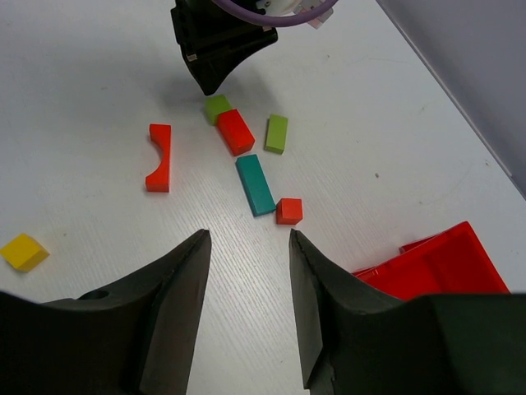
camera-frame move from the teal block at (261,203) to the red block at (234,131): 33 millimetres to the left, 88 millimetres up and 10 millimetres forward
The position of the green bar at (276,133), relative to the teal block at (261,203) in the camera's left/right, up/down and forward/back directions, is 19 millimetres to the right, 91 millimetres up and 38 millimetres forward.
